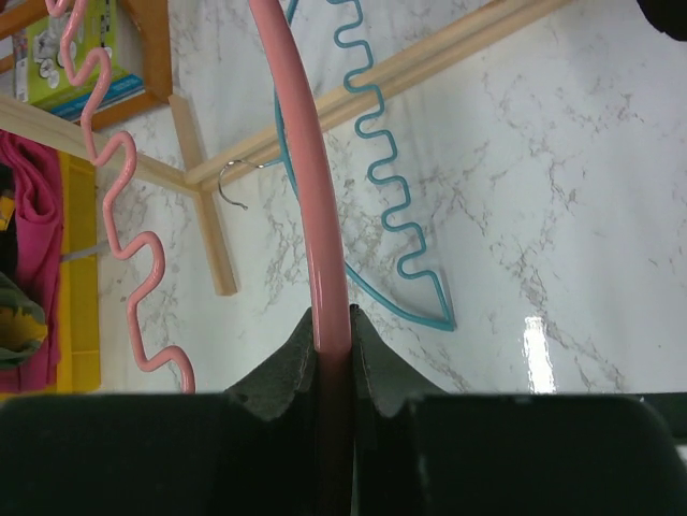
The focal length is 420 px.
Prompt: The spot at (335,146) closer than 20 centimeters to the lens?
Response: Nope.

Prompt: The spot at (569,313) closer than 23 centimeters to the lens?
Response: Nope.

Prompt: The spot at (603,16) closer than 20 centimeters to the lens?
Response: Nope.

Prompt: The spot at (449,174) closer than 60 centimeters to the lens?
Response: Yep.

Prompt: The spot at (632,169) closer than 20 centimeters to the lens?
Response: Nope.

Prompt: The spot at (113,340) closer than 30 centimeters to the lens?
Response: Nope.

